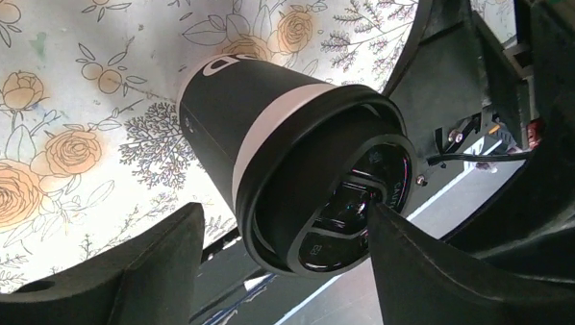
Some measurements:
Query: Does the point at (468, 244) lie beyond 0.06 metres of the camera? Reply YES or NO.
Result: YES
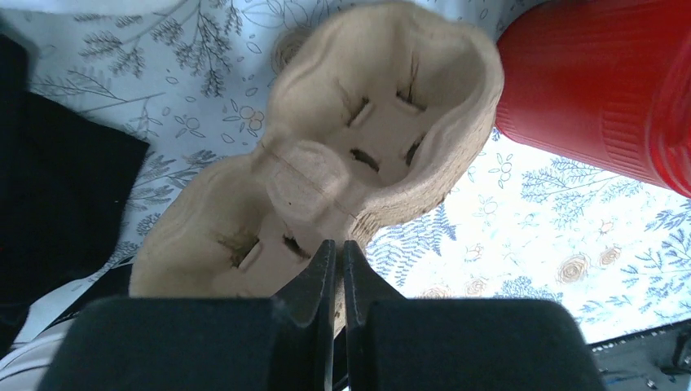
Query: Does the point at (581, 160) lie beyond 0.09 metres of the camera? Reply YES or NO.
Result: YES
